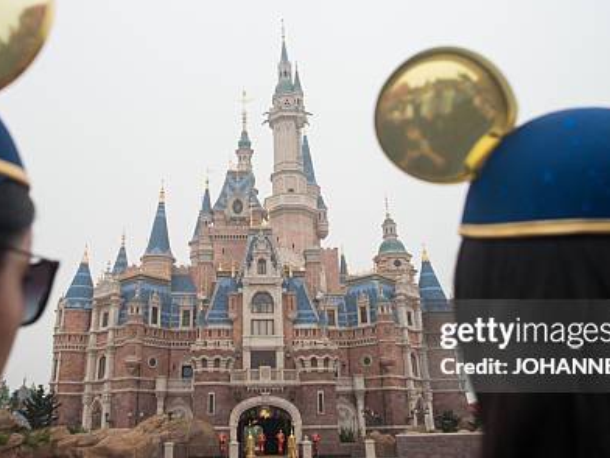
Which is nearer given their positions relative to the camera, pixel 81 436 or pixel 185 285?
pixel 81 436

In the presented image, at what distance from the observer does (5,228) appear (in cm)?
136

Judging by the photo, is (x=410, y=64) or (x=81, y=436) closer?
(x=410, y=64)

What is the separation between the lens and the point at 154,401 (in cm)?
3202

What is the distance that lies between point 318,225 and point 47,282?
46909 millimetres

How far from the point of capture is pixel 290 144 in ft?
151

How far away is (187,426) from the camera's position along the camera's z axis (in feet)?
85.2

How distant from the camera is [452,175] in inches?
57.8

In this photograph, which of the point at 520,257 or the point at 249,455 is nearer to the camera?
the point at 520,257

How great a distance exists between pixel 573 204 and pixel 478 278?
0.28 metres

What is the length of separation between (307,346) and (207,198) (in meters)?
22.8

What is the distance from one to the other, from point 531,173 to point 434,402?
37.0 metres

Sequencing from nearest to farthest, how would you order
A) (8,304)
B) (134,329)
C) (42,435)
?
(8,304)
(42,435)
(134,329)

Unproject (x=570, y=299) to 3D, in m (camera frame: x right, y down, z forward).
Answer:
(0.58, 0.16, 1.15)

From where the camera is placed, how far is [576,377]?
1.11 metres

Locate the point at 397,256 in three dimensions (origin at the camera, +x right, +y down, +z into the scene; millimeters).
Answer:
(7155, 2098, 41108)

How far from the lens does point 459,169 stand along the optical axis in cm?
146

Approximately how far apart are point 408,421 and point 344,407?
3909mm

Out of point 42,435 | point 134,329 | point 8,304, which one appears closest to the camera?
point 8,304

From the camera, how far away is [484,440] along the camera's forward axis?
118 centimetres

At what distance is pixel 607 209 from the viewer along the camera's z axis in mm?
1155

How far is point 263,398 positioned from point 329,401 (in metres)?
3.36

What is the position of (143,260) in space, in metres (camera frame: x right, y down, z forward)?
(-11.79, 2.37, 40.59)
